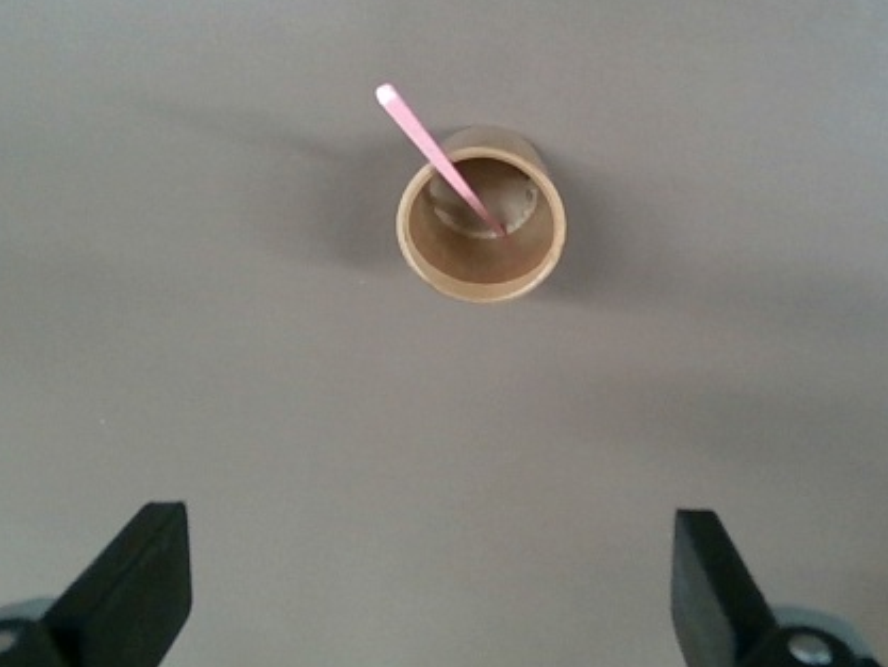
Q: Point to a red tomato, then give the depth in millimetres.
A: not visible
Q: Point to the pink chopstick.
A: (435, 156)
